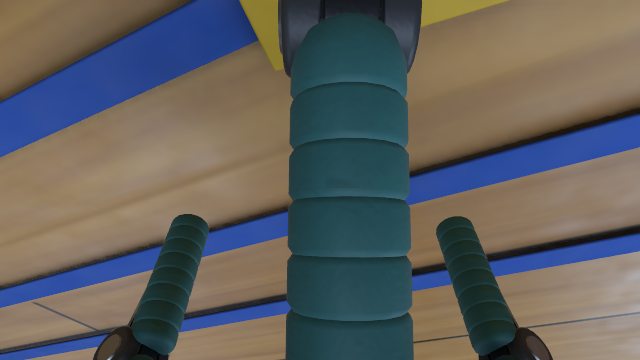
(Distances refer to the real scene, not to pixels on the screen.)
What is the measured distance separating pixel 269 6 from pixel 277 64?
0.088 ft

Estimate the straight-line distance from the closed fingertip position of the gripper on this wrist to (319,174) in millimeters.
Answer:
92

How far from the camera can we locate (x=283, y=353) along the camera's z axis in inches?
20.94

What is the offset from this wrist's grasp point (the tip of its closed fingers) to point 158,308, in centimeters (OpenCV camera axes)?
(-5.0, 4.3, -1.6)

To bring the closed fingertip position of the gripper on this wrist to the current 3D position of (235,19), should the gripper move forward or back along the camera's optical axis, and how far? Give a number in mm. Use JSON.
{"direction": "forward", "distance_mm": 44}

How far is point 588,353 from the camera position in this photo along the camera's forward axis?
19.85 inches

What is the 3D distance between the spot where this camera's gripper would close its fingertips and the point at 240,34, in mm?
89

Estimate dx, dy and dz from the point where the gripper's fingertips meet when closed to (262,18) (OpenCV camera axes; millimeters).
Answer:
(-26, -63, 32)

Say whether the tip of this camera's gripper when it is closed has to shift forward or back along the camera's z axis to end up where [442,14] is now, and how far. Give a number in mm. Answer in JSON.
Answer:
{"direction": "forward", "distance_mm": 29}

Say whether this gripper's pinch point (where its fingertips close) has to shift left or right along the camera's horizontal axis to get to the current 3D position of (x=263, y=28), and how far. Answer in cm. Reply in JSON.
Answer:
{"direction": "left", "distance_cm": 2.6}

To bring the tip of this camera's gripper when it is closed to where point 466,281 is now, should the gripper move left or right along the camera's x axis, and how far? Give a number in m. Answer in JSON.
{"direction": "right", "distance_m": 0.046}

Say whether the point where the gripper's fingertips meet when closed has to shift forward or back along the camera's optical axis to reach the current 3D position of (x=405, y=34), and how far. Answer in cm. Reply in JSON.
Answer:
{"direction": "back", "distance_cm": 8.7}

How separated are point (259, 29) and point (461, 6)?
84 millimetres

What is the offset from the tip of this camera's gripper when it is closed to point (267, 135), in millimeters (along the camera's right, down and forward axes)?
(-34, -22, 105)

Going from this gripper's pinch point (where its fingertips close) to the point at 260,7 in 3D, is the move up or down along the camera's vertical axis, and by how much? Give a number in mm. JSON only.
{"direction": "up", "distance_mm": 66}

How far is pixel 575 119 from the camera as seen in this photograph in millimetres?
222

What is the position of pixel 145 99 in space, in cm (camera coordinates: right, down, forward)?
(-9.8, -4.5, 21.8)

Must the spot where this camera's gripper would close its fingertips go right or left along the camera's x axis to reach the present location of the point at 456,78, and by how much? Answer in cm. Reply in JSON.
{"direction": "right", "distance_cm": 7.0}

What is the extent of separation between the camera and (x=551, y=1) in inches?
6.81
